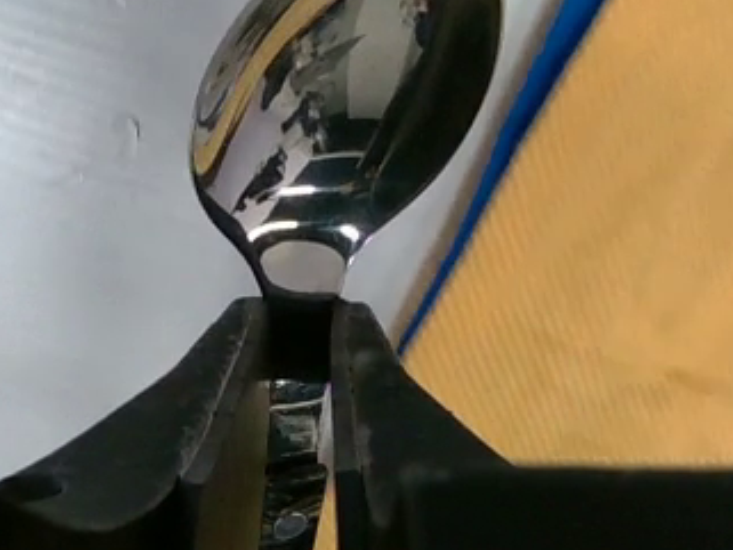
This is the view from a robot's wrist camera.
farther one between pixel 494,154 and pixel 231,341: pixel 494,154
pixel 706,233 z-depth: 19.8 cm
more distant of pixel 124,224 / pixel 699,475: pixel 124,224
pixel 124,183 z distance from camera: 17.1 cm
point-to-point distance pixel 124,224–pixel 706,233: 12.5 cm
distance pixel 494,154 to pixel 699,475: 14.8 cm
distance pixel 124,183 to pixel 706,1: 11.7 cm
